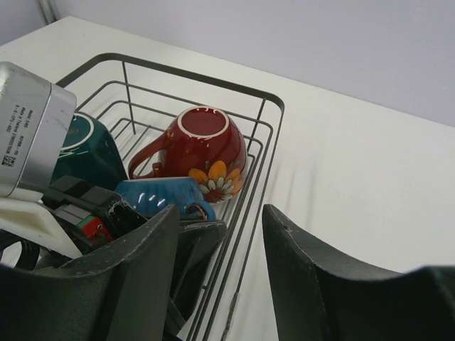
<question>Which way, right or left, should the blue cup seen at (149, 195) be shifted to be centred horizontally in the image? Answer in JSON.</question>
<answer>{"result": "right"}</answer>
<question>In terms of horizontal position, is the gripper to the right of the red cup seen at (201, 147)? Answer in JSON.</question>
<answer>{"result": true}</answer>
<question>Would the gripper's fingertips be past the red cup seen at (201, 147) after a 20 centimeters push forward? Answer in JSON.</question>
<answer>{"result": true}</answer>
